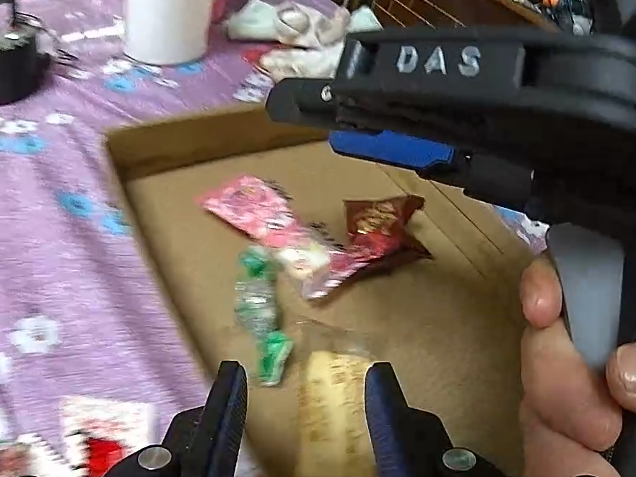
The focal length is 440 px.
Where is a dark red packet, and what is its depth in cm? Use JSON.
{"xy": [383, 221], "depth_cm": 25.7}
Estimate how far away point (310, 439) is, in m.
0.182
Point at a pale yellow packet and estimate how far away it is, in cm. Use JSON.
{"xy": [336, 421], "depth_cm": 18.5}
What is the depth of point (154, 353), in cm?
19.8
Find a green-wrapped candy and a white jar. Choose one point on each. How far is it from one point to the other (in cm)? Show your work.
Green-wrapped candy: pixel (264, 309), depth: about 20.9 cm
White jar: pixel (170, 1), depth: about 33.0 cm
Difference across the image: about 26.8 cm
Depth difference = 33.0 - 20.9 = 12.1 cm
Total distance = sqrt(difference across the image^2 + depth difference^2) = sqrt(26.8^2 + 12.1^2) = 29.4 cm
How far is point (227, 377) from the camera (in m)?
0.110
